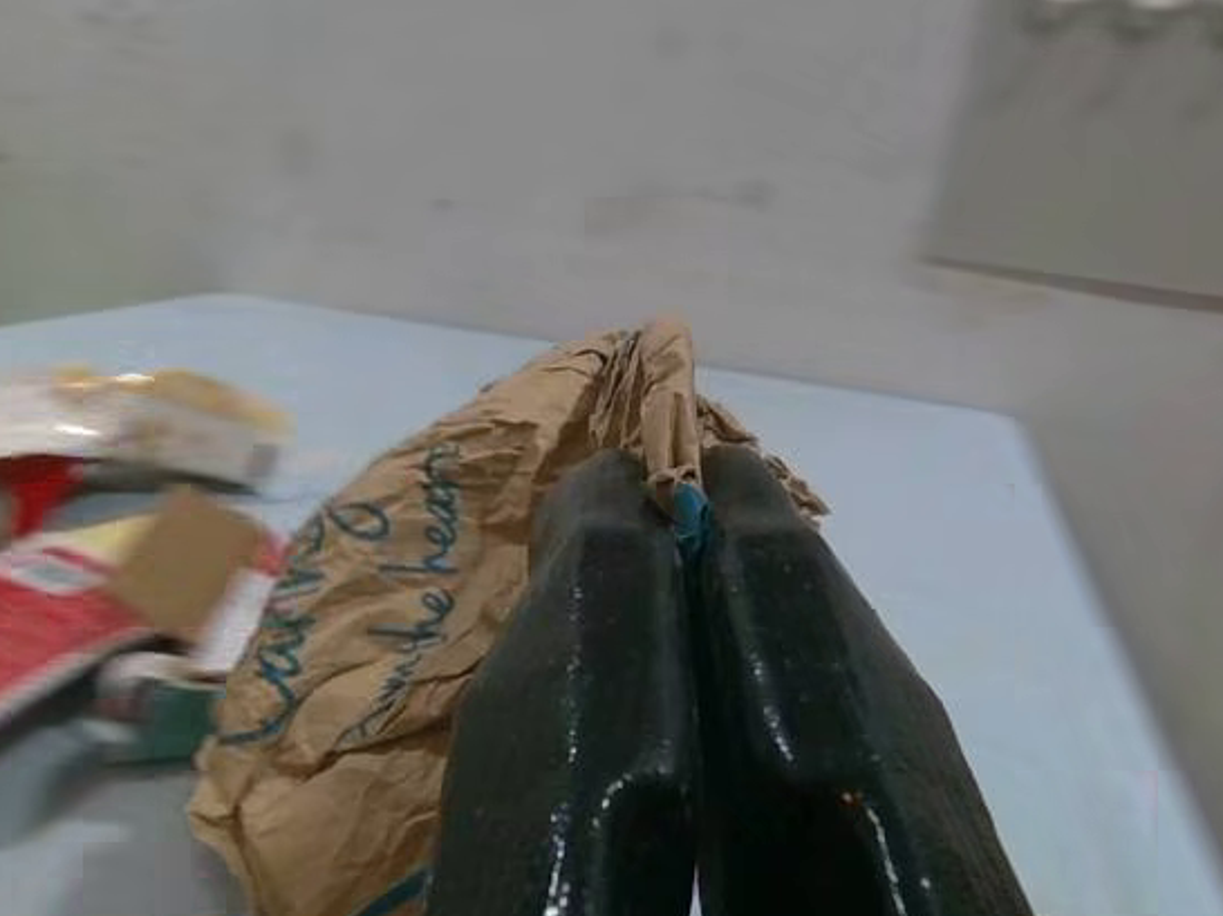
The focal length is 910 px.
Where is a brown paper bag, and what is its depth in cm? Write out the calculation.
Location: (323, 762)
Edge pixels: (248, 896), (629, 332)
Apparent size = sqrt((629 - 248)^2 + (896 - 332)^2) = 681 px
Real size ≈ 9.5 cm
Distance from the camera = focal length * real size / apparent size = 910 * 9.5 / 681 = 12.7 cm
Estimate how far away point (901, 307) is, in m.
0.83
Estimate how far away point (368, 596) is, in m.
0.14
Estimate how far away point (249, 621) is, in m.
0.27
